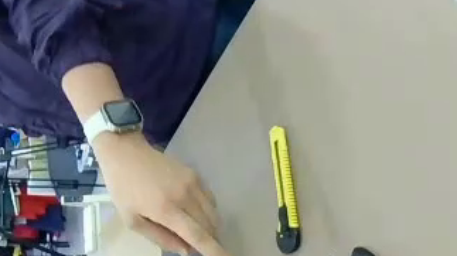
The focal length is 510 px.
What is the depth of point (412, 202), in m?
0.432
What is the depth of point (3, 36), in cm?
72.3
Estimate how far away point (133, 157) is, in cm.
52.1
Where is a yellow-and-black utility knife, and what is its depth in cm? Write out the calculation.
Pixel: (289, 217)
Opposite edges: (281, 127), (289, 251)
Apparent size = √((289 - 281)² + (251 - 127)²) = 124 px
Real size ≈ 14.2 cm
Depth = focal length × real size / apparent size = 510 × 14.2 / 124 = 58.4 cm
